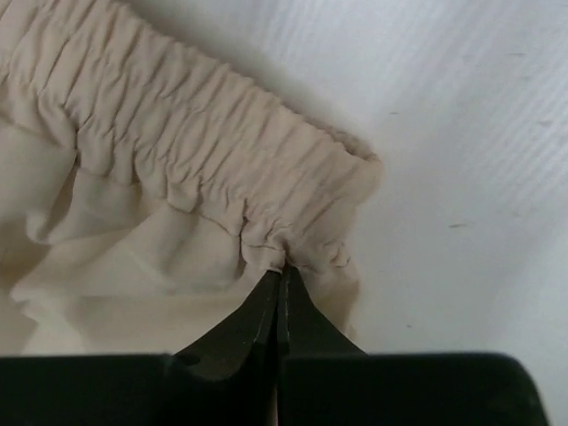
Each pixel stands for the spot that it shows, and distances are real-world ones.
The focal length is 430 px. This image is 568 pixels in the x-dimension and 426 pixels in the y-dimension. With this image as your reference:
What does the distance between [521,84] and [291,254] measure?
0.087m

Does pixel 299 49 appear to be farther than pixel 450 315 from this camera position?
No

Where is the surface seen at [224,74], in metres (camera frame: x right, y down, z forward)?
(-0.019, -0.043, 0.135)

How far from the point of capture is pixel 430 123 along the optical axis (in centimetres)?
12.9

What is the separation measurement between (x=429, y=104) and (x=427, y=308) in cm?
7.5

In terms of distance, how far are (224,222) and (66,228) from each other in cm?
6.6

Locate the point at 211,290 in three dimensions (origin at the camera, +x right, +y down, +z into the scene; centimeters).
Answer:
(-2.8, 3.0, 16.5)

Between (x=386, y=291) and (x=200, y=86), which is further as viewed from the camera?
(x=386, y=291)

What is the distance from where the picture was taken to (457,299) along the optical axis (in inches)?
5.98

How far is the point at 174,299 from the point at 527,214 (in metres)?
0.132

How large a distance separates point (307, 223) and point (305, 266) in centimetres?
1.7

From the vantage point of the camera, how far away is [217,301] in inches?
6.63

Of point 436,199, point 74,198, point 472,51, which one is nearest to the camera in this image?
point 472,51

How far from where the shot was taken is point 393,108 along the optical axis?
13.0 cm

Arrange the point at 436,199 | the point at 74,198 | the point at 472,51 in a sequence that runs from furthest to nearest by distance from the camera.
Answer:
the point at 74,198 → the point at 436,199 → the point at 472,51

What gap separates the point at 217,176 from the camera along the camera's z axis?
145 mm

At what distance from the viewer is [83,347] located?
192 millimetres

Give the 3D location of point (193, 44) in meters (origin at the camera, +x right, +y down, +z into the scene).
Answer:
(-0.029, -0.054, 0.138)

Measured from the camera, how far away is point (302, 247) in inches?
5.75

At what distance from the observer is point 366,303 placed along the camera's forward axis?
16.3 cm

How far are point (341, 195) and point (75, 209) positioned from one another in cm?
10.0

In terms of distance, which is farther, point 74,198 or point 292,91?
point 74,198

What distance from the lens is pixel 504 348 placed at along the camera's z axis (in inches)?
6.12
